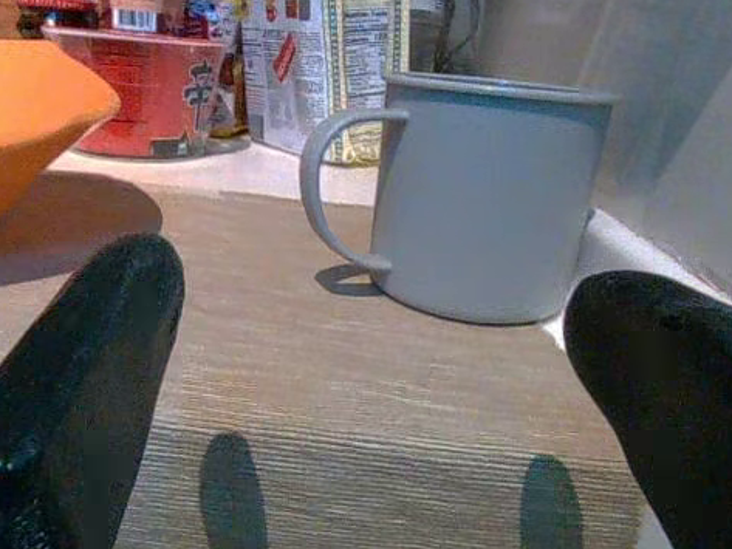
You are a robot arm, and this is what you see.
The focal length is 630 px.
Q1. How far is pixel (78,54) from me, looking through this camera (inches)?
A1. approx. 15.7 in

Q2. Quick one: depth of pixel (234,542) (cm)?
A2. approx. 16.2 cm

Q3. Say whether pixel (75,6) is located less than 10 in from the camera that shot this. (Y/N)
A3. N

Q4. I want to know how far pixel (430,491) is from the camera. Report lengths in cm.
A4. approx. 15.5 cm

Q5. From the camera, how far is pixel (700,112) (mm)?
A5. approx. 197 mm

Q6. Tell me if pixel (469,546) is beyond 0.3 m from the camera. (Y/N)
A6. N

